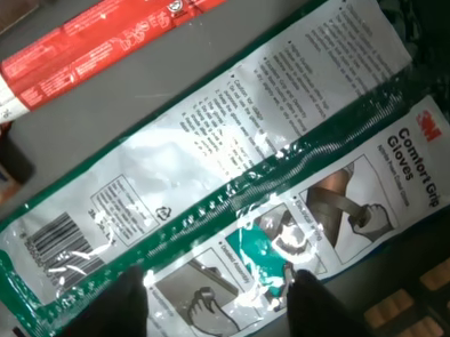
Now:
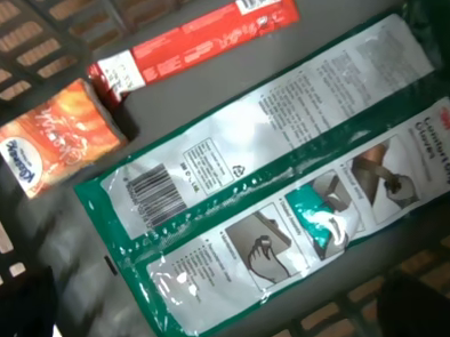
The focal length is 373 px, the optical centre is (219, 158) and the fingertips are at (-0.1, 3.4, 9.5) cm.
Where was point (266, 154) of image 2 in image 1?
[197, 189]
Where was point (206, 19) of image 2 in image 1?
[96, 13]
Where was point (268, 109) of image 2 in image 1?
[194, 131]
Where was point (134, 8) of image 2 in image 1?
out of view
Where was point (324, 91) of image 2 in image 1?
[266, 103]
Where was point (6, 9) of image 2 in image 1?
out of view
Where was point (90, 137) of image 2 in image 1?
out of view
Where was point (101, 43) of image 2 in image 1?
out of view
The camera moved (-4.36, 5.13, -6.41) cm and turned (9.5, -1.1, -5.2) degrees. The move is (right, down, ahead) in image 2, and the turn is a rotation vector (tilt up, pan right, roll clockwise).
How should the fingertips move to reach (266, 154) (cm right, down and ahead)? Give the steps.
Same point in image 1: (197, 189)
Lens distortion: small
Without the rotation = (197, 189) rotated by (-9.5, 1.1, 5.2) degrees = (198, 251)
Disparity in y = 251 − 154 = 97 px
Pixels from centre = 251 − 158 = 93 px
Depth = (focal length × move down − pixels from centre × move ahead) ÷ disparity = (373 × 5.13 − 93 × (-6.41)) ÷ 97 = (1913.49 − (-596.13)) ÷ 97 = 2509.62 ÷ 97 = 25.9 cm
Right of the camera = (x − centre x) × depth ÷ focal length = (266 − 219) × 25.9 ÷ 373 = 3.3 cm
Down from the camera = (y − centre y) × depth ÷ focal length = (154 − 158) × 25.9 ÷ 373 = -0.3 cm
Offset = (right, down, depth) − fingertips = (3.3, -0.3, 25.9) − (-0.1, 3.4, 9.5) = (3.4, -3.7, 16.4) cm
Between the fingers? no
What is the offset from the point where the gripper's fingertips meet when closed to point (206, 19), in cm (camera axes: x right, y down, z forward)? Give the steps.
Same point in image 1: (96, 13)
Lens distortion: small
Without the rotation = (96, 13) rotated by (-9.5, 1.1, 5.2) degrees = (120, 72)
Disparity in x = 120 − 206 = -86 px
Pixels from centre = 120 − 219 = -99 px
Depth = (focal length × move right − pixels from centre × move ahead) ÷ disparity = (373 × (-4.36) − (-99) × (-6.41)) ÷ (-86) = (-1626.28 − 634.59) ÷ (-86) = -2260.87 ÷ (-86) = 26.3 cm
Right of the camera = (x − centre x) × depth ÷ focal length = (206 − 219) × 26.3 ÷ 373 = -0.9 cm
Down from the camera = (y − centre y) × depth ÷ focal length = (19 − 158) × 26.3 ÷ 373 = -9.8 cm
Offset = (right, down, depth) − fingertips = (-0.9, -9.8, 26.3) − (-0.1, 3.4, 9.5) = (-0.8, -13.2, 16.8) cm
Between the fingers? no
